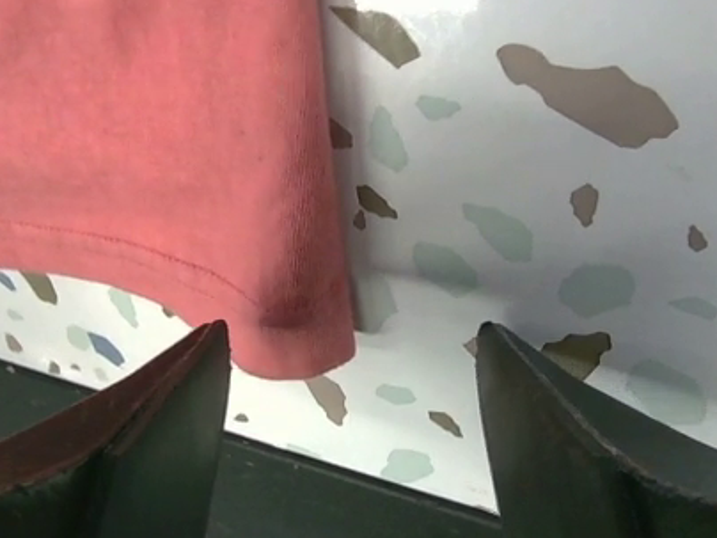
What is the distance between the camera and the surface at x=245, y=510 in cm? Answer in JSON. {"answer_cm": 25.4}
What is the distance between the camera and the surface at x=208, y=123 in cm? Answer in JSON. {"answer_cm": 14.9}
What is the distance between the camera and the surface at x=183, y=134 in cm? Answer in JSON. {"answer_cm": 15.5}
